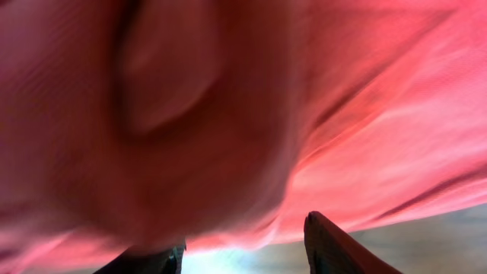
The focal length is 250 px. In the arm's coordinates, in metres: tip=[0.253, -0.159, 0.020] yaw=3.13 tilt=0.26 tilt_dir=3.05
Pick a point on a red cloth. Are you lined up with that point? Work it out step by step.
Red cloth: at (247, 99)
Going straight down, the gripper lands at: (229, 183)
Offset right in the image ≈ 0.010 m
Offset up in the image ≈ 0.041 m
Image right, in the arm's axes = (cos(yaw), sin(yaw)) = (cos(3.13), sin(3.13)) = (-1.000, 0.012)
Image up, in the arm's axes = (-sin(yaw), cos(yaw)) = (-0.012, -1.000)
Move = offset right × image right + offset up × image up = 0.010 × (-1.000, 0.012) + 0.041 × (-0.012, -1.000) = (-0.010, -0.041) m
New position = tip + move = (0.253, -0.159) + (-0.010, -0.041) = (0.243, -0.200) m
Length of the move = √((-0.010)² + (-0.041)²) = 0.042 m
Lined up (within 0.02 m)? 0.042 ≥ 0.02, so no
